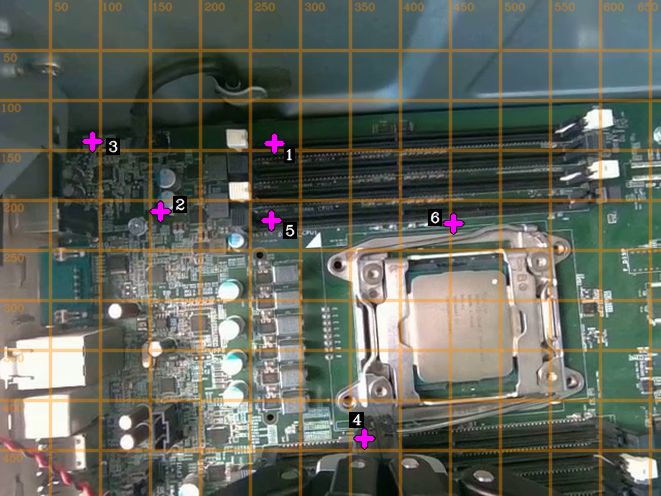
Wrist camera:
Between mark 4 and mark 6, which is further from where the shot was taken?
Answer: Mark 6.
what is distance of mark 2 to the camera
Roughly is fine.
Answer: 168 mm.
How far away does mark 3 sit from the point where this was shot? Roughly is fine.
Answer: 169 mm.
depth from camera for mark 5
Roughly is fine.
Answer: 167 mm.
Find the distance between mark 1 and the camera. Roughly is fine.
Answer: 169 mm.
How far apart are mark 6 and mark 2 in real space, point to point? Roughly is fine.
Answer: 122 mm.
